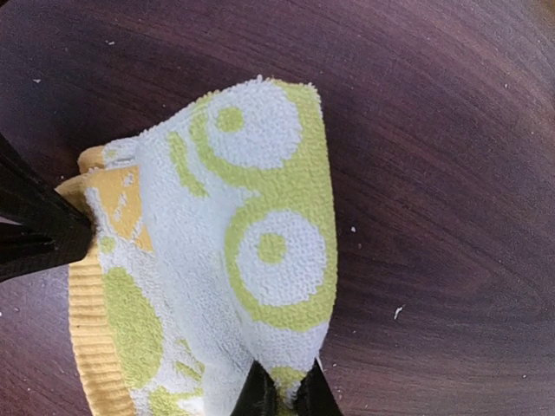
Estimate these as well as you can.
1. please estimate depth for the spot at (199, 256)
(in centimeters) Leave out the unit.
8.8
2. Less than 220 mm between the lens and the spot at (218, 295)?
Yes.
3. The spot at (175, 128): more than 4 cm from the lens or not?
Yes.
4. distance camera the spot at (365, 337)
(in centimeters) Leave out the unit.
13.0
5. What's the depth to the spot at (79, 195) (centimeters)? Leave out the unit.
9.9
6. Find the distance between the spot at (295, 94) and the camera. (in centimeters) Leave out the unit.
7.5
